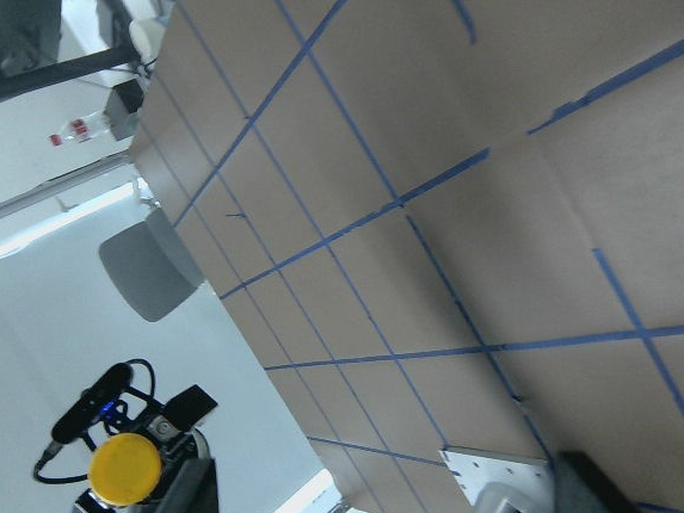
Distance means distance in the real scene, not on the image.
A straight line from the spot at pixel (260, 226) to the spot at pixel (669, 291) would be 30in long.
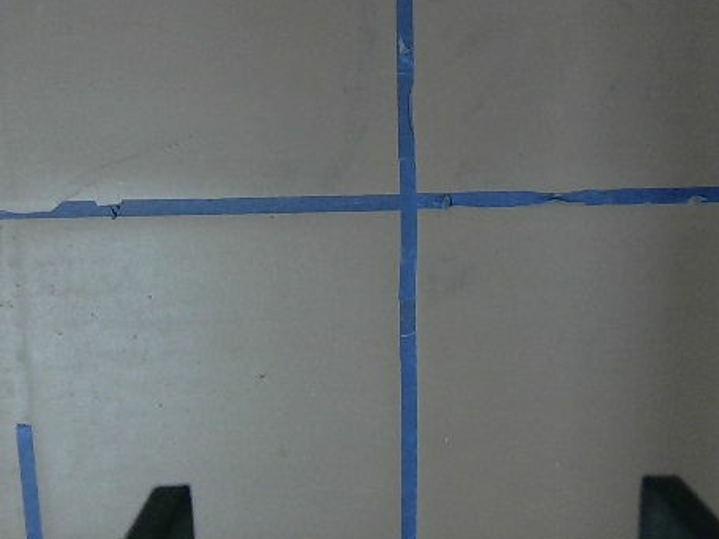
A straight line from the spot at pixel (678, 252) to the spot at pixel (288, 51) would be 11in long.
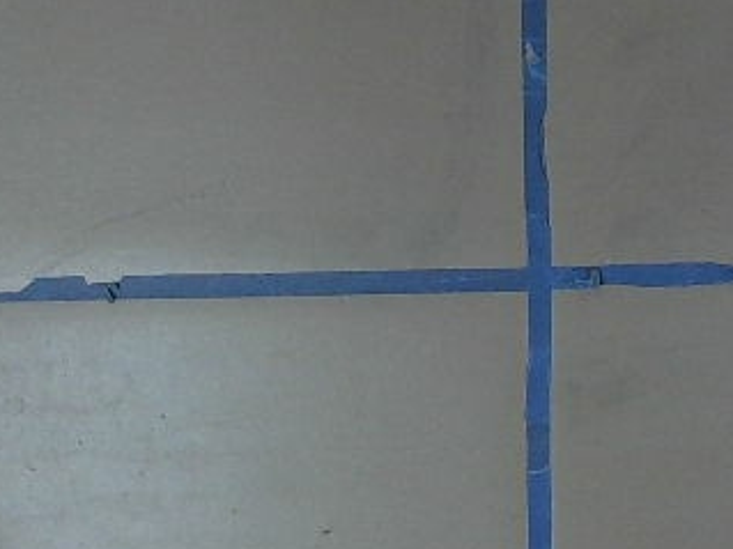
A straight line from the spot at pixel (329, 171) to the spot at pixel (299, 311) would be 2in long.
